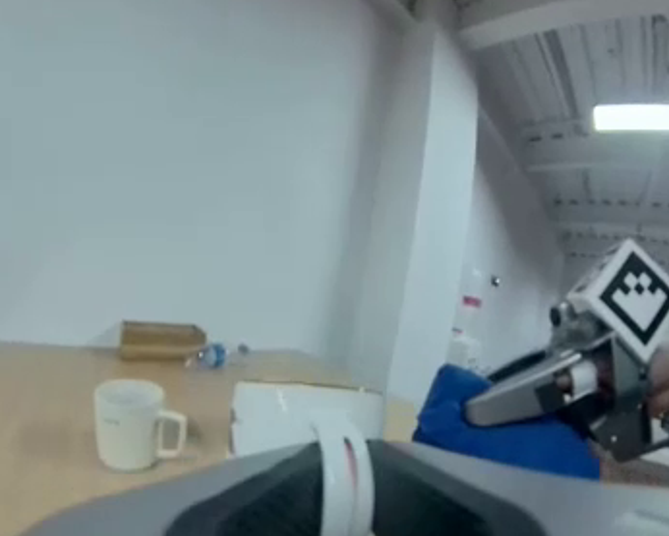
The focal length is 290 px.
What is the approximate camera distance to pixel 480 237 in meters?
2.235

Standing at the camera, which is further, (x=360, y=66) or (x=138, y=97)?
(x=360, y=66)

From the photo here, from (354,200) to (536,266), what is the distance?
327.7 cm

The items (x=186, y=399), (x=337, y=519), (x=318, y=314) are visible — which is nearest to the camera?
(x=337, y=519)

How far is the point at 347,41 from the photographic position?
1.196m

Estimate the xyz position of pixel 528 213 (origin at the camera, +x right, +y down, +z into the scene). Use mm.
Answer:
(2271, -677, 3080)

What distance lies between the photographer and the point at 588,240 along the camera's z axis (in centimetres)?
375.8

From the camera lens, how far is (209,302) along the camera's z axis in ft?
2.898

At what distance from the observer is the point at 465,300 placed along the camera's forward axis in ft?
5.433

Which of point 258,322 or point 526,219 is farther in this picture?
point 526,219

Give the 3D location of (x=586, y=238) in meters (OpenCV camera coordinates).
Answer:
(3.944, -0.550, 3.784)

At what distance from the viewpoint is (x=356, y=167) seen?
127.3 cm

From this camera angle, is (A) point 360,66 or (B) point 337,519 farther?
(A) point 360,66

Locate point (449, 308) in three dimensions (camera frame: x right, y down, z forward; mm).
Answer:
(581, 197, 1403)

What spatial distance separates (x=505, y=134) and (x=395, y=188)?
6.077 ft

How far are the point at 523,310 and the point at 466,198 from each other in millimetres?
2400

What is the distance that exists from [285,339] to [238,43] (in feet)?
3.589

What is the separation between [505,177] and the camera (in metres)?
2.592

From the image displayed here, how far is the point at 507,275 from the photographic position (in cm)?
267.6

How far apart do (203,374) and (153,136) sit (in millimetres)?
691

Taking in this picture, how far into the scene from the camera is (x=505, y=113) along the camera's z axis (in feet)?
7.672

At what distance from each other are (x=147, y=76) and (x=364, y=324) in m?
1.205

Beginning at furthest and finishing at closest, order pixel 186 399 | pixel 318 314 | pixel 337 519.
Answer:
pixel 318 314 > pixel 186 399 > pixel 337 519
